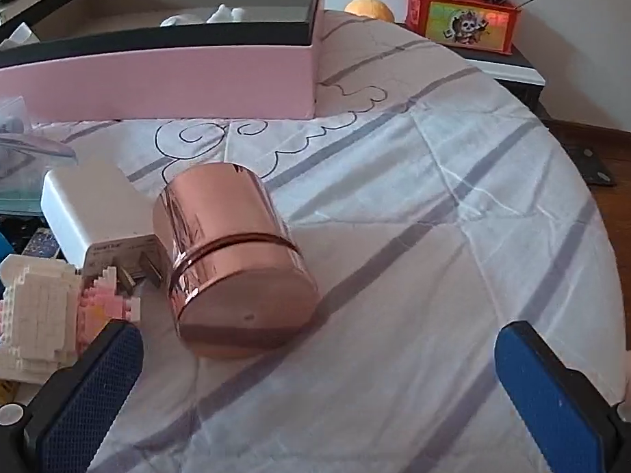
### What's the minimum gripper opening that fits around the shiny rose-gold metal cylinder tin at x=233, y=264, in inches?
1.5

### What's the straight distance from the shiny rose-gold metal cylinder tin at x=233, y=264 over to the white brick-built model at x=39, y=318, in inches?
2.6

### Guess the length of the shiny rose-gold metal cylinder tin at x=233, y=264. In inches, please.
2.6

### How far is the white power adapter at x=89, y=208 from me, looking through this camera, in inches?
5.7

